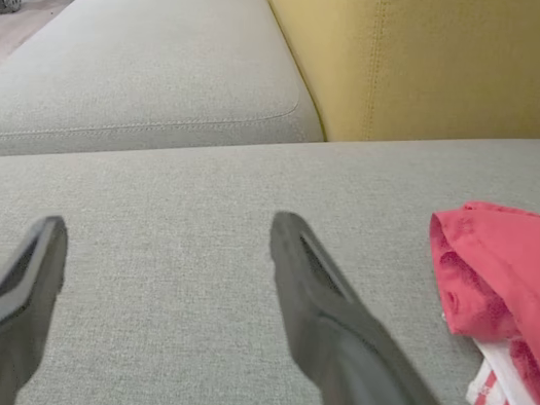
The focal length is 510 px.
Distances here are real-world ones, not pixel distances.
(1) How far from point (90,82) is point (210,130)? Answer in a sentence.
Solution: That's roughly 20.7 centimeters.
(2) Need depth of point (132,353) from the camera. Tell me briefly.
Solution: 26.5 centimeters or so.
(3) Point (90,82) further away than point (519,51)? True or false?
Solution: true
(4) Determine whether point (303,20) is positioned farther from the camera than point (180,105). True or false?
Solution: true
(5) How far is point (130,286) from me, looking through this camera? Answer in a sentence.
Solution: That's 30.5 centimeters.
(6) distance from point (180,105) to point (303,20)? Tell me briefly.
Solution: Close to 30.5 centimeters.
(7) Range to point (210,130)? Tell me briefly.
Solution: About 64.4 centimeters from the camera.
